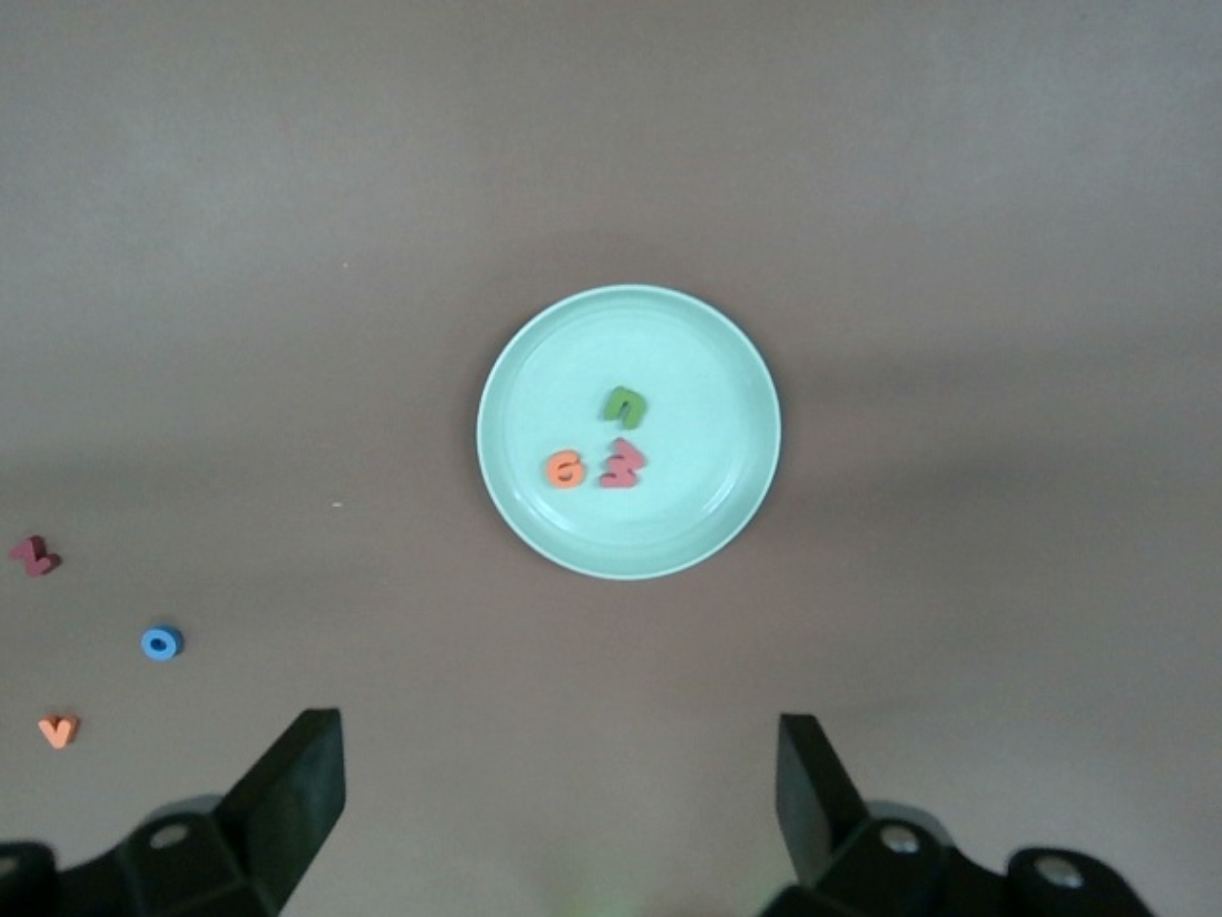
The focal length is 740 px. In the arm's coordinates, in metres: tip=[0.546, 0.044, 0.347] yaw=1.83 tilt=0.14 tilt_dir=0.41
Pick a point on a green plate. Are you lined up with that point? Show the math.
Green plate: at (527, 392)
Where the gripper would land: (583, 420)
Gap right in the image ≈ -0.036 m
Gap up in the image ≈ 0.019 m
Image right, in the arm's axes = (cos(yaw), sin(yaw)) = (cos(1.83), sin(1.83)) = (-0.256, 0.967)
Image up, in the arm's axes = (-sin(yaw), cos(yaw)) = (-0.967, -0.256)
Move = gap right × image right + gap up × image up = -0.036 × (-0.256, 0.967) + 0.019 × (-0.967, -0.256) = (-0.009, -0.040) m
New position = tip + move = (0.546, 0.044) + (-0.009, -0.040) = (0.537, 0.004) m
Distance to move = √((-0.009)² + (-0.040)²) = 0.041 m
Lined up (within 0.02 m)? 0.041 ≥ 0.02, so no
